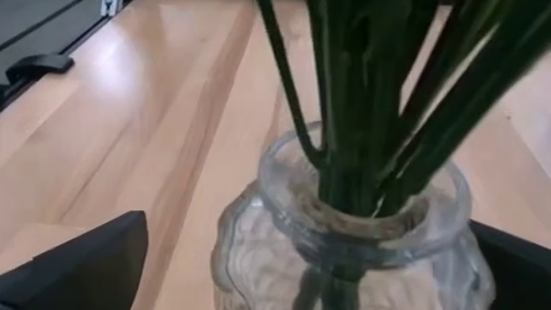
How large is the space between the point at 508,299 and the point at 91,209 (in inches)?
8.82

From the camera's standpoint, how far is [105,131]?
1.006 feet

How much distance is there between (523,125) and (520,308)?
11.83 inches

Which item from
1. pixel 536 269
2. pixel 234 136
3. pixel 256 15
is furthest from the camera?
pixel 256 15

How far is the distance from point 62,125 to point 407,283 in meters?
0.311

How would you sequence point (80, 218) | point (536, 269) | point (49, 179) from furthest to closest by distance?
point (49, 179)
point (80, 218)
point (536, 269)

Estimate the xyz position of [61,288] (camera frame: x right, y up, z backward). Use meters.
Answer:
(-0.036, -0.022, -0.065)

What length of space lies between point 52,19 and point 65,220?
3.306 m

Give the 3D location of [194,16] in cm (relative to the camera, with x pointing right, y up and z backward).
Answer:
(-10.6, 18.0, -51.9)

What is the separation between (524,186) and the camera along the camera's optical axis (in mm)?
273

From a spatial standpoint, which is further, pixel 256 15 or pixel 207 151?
pixel 256 15

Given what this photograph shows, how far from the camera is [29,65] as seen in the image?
1.248 ft

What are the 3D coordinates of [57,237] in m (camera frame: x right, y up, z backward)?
(-0.124, -0.047, -0.222)

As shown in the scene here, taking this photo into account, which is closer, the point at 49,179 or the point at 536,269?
the point at 536,269

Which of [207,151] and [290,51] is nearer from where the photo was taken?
[207,151]

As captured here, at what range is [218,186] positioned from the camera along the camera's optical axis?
0.262 meters

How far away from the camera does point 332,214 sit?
0.070 m

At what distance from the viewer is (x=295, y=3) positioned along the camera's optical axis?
574mm

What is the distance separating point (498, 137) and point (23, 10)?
12.241 ft

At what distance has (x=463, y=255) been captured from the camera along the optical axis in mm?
74

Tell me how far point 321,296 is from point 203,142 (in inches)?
9.37

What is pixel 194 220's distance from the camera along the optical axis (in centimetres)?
23.6

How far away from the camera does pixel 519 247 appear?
86 mm
